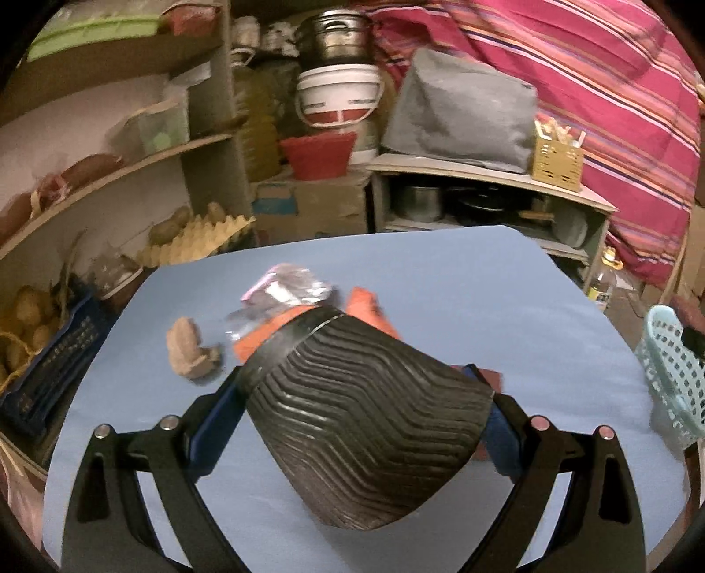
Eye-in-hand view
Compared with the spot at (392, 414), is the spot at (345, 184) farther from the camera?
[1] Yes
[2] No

[1]

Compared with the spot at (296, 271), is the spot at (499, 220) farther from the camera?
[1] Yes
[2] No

[1]

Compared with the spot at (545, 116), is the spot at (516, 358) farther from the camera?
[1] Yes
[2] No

[2]

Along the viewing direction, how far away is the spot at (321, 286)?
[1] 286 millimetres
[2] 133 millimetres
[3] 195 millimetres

[1]

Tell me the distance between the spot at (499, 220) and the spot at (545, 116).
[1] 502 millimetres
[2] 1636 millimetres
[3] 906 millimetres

[1]

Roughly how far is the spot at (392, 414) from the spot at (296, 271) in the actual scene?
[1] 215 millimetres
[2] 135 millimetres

[1]

